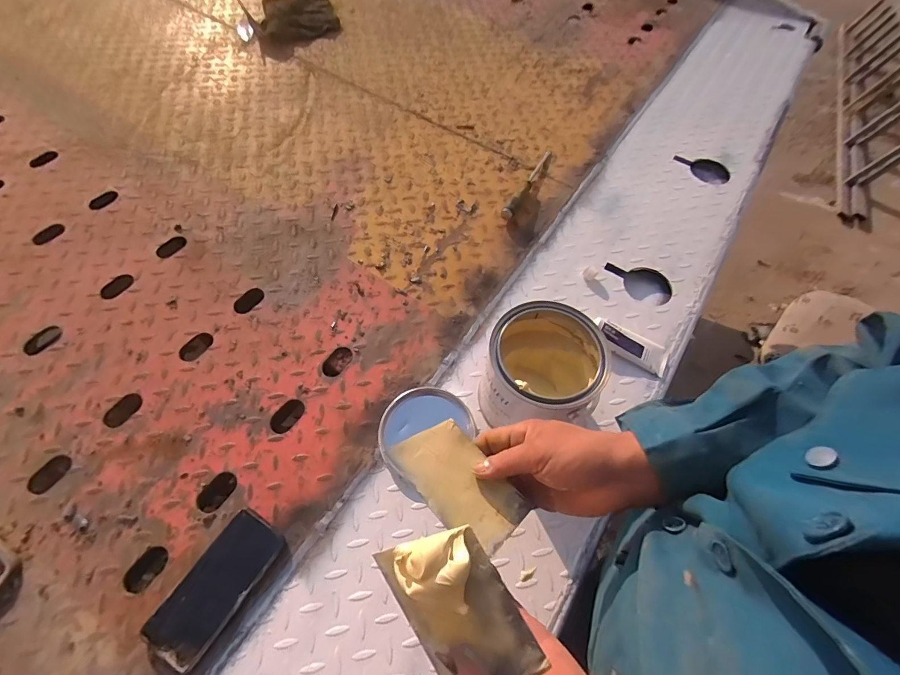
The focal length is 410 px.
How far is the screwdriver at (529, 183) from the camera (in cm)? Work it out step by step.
Edges: (552, 153), (503, 218)
True span across the view ≈ 17.0 cm
Span in the image = √((552 - 503)² + (218 - 153)²) = 81 px
Distance from the camera = focal length · true span / span in the image = 410 · 17.0 / 81 = 86.0 cm
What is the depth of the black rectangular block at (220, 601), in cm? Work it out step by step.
Edges: (267, 523), (159, 658)
True span across the view ≈ 20.8 cm
Span in the image = √((267 - 159)² + (658 - 523)²) = 173 px
Distance from the camera = focal length · true span / span in the image = 410 · 20.8 / 173 = 49.3 cm
